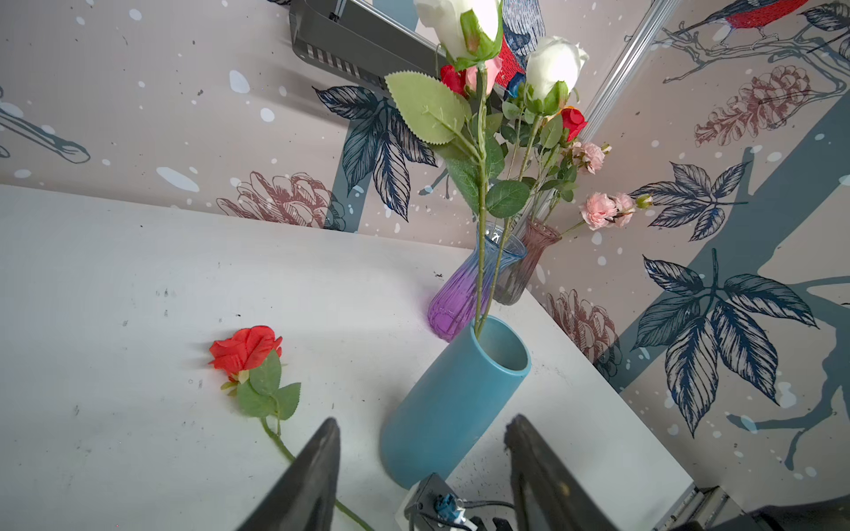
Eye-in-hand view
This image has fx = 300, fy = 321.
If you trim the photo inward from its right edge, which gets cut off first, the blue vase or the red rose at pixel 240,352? the blue vase
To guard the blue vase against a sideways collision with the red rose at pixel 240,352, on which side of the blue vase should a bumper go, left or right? left
